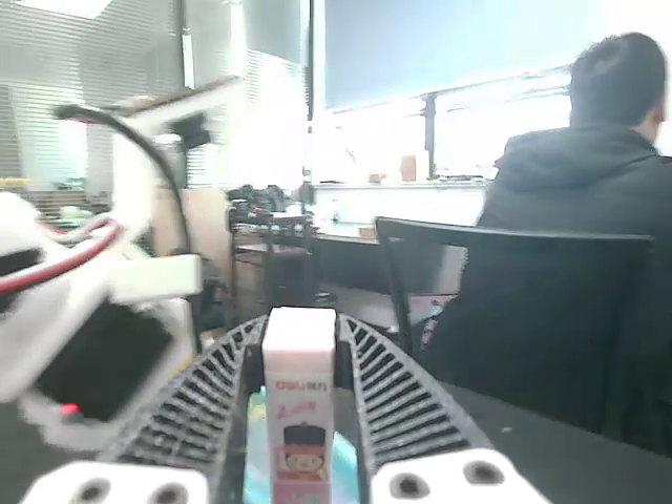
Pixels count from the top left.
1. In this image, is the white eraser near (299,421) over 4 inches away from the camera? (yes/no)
Yes.
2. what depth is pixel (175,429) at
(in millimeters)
86
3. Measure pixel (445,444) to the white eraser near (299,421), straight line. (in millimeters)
51
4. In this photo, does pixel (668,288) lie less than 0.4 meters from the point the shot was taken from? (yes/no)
No.
